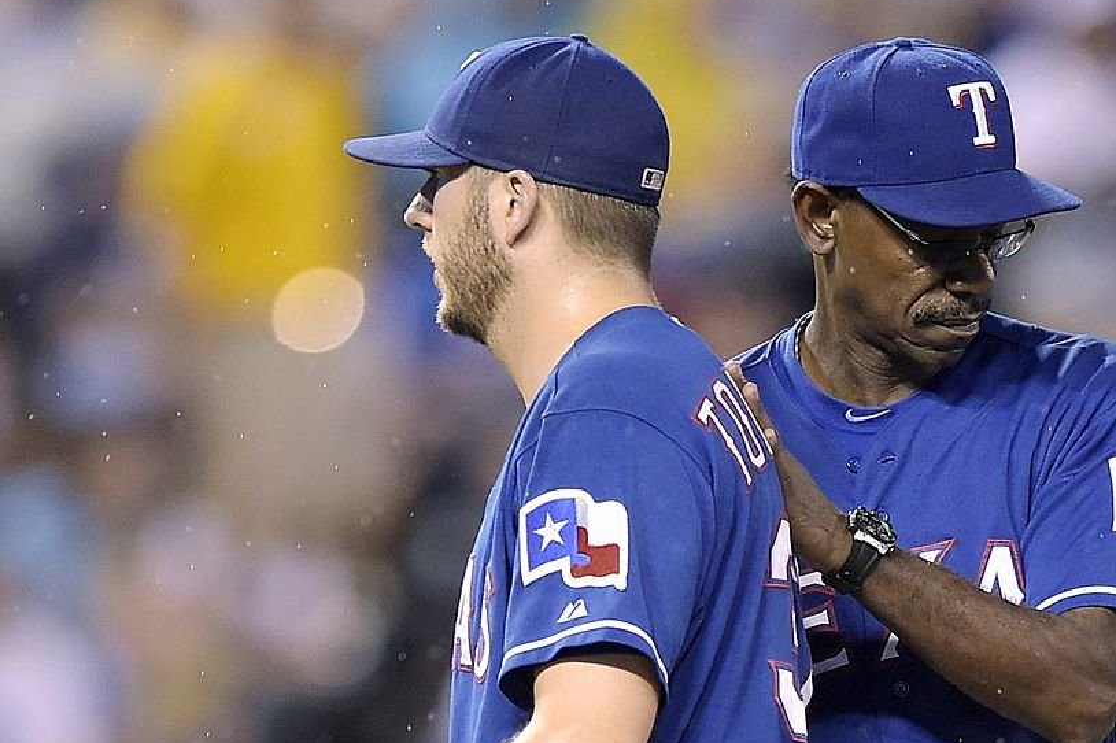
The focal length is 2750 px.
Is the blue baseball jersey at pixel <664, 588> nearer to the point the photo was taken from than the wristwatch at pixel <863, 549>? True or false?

True.

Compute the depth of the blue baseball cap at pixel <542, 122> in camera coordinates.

Roughly 236.1 cm.

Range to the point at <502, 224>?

Roughly 235.4 cm.

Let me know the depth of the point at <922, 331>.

Roughly 268.7 cm.

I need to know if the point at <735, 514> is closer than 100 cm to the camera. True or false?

False.

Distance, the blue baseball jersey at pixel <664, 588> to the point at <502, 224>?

Roughly 41.4 cm.

